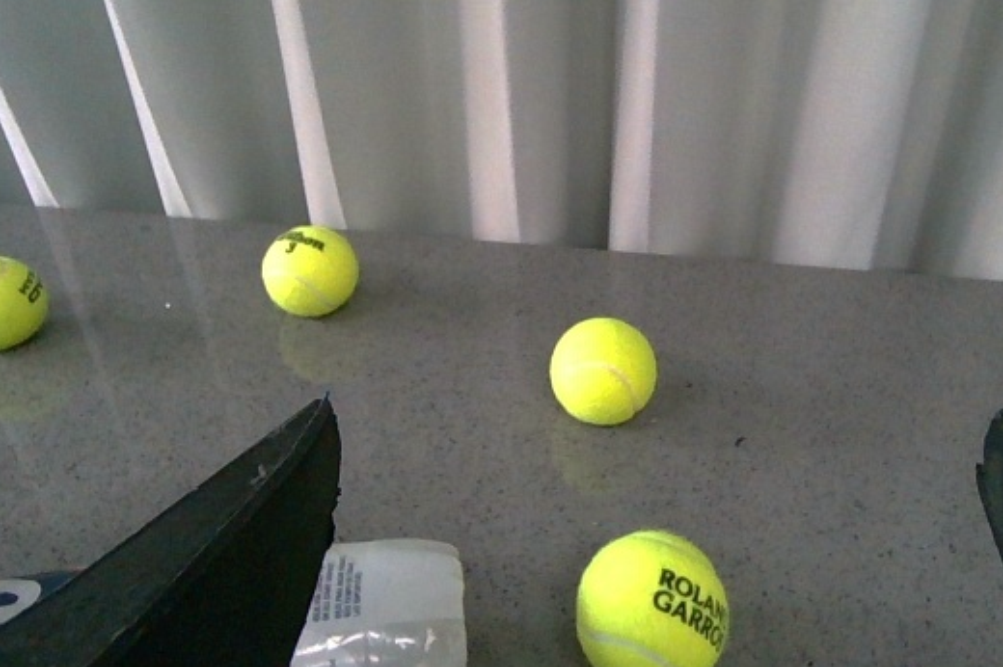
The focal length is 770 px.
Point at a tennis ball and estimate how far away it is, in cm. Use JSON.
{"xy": [650, 600], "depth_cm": 31.1}
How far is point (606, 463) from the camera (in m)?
0.462
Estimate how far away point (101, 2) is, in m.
0.621
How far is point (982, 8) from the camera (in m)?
0.596
